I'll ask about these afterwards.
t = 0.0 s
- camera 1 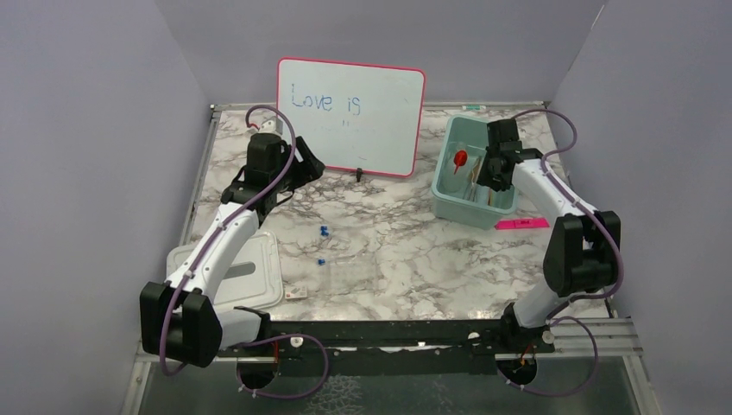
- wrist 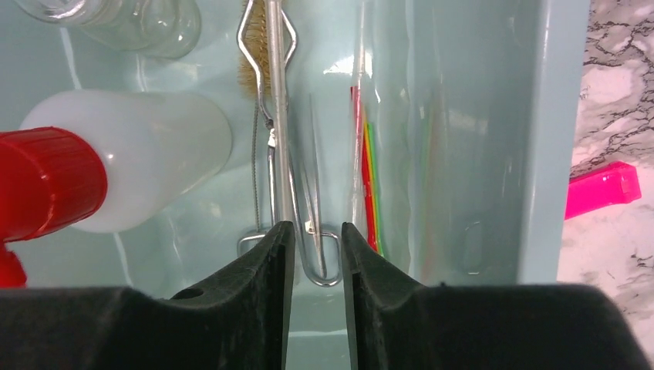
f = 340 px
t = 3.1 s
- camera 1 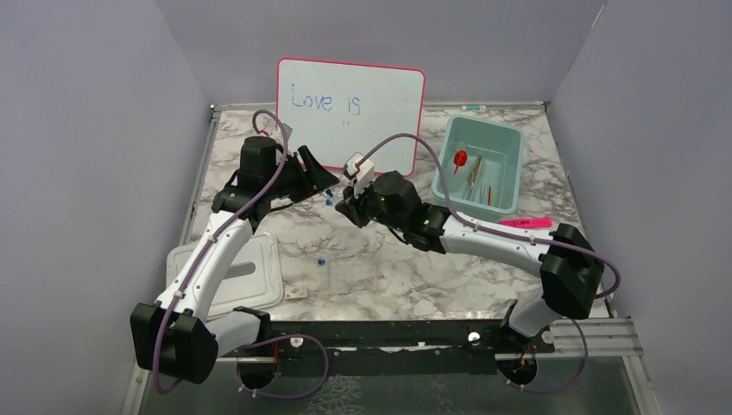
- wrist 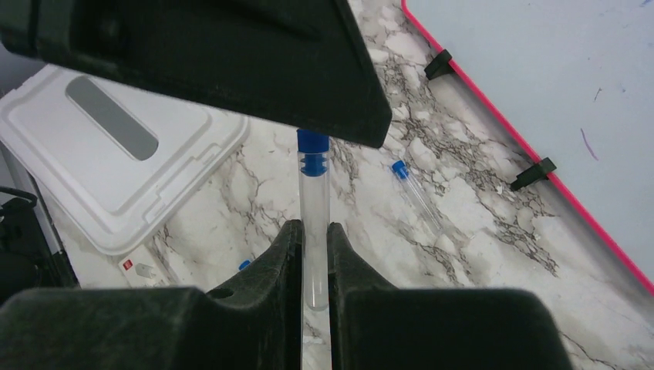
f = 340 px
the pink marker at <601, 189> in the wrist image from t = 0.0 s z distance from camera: 22.1 cm
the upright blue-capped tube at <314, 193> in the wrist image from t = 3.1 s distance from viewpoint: 13.8 cm
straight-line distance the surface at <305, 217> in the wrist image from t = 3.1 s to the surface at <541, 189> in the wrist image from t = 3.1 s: 28.9 cm
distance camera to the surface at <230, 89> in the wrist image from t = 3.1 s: 7.8 cm
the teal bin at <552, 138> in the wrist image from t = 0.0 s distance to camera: 8.1 cm
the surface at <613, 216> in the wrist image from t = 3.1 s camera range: 27.3 cm
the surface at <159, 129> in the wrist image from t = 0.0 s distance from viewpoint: 15.0 cm
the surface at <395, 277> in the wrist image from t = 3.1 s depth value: 31.4 cm
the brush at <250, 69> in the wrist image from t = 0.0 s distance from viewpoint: 21.0 cm
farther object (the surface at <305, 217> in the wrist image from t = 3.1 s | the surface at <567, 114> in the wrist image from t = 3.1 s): The surface at <567, 114> in the wrist image from t = 3.1 s
